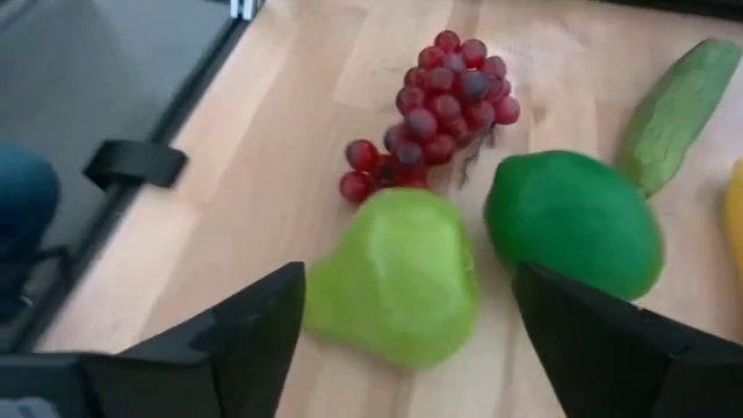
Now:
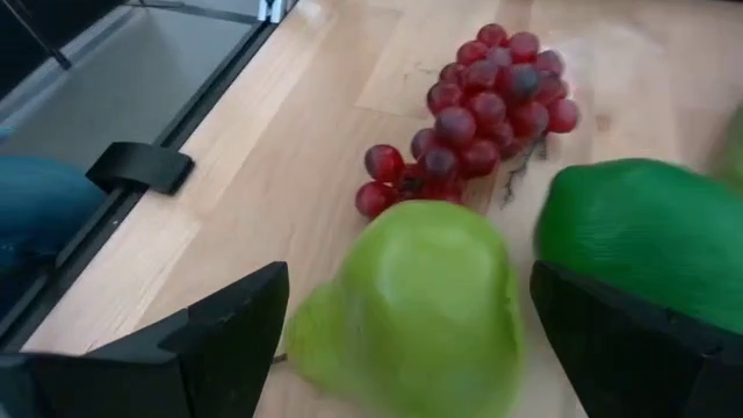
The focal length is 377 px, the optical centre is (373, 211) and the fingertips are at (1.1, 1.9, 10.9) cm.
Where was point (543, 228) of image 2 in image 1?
[490, 206]
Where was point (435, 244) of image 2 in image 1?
[413, 223]
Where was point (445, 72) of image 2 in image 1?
[409, 75]
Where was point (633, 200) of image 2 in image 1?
[555, 184]
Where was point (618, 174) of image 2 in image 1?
[545, 163]
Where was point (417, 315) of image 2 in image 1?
[402, 280]
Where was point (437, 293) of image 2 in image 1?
[416, 262]
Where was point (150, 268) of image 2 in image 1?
[158, 256]
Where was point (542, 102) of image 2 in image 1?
[489, 101]
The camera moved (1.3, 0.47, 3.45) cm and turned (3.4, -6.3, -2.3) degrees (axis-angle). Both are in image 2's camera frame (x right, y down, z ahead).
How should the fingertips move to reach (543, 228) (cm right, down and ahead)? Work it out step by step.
Same point in image 1: (490, 206)
Lens distortion: small
Without the rotation = (490, 206) rotated by (-3.4, 6.3, 2.3) degrees = (537, 234)
Shift in x = 537 - 543 = -6 px, too small to triangulate
Depth: about 14.3 cm
Right of the camera = (x - centre x) * depth / focal length = (543 - 373) * 14.3 / 377 = 6.4 cm
Down from the camera = (y - centre y) * depth / focal length = (228 - 211) * 14.3 / 377 = 0.6 cm
Offset = (right, down, depth) - fingertips = (6.4, 0.6, 14.3) - (1.1, 1.9, 10.9) = (5.3, -1.3, 3.4) cm
Between the fingers? no
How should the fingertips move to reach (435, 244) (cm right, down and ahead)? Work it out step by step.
Same point in image 1: (413, 223)
Lens distortion: small
Without the rotation = (413, 223) rotated by (-3.4, 6.3, 2.3) degrees = (455, 248)
Shift in x = 455 - 435 = 20 px
Pixels from centre = 455 - 373 = 82 px
Depth = (focal length * move right - pixels from centre * move ahead) / shift = (377 * 1.3 - 82 * 3.45) / 20 = (490.1 - 282.9) / 20 = 207.2 / 20 = 10.4 cm
Right of the camera = (x - centre x) * depth / focal length = (435 - 373) * 10.4 / 377 = 1.7 cm
Down from the camera = (y - centre y) * depth / focal length = (244 - 211) * 10.4 / 377 = 0.9 cm
Offset = (right, down, depth) - fingertips = (1.7, 0.9, 10.4) - (1.1, 1.9, 10.9) = (0.6, -1.0, -0.5) cm
Between the fingers? maybe
